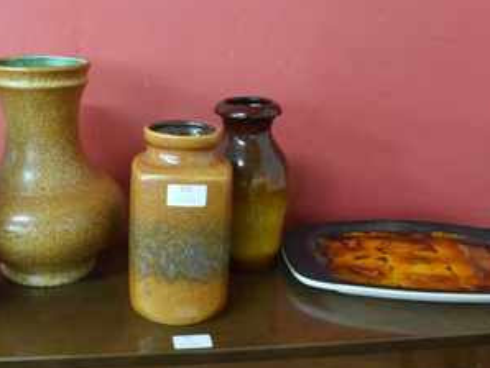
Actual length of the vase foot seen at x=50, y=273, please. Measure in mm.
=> 101
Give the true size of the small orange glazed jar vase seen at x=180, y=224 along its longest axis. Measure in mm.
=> 204
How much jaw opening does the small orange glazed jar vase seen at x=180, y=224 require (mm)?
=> 103
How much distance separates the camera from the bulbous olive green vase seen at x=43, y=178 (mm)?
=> 811
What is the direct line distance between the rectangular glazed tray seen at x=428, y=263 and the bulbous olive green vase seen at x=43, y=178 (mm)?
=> 457
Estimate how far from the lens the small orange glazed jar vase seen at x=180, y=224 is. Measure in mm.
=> 763
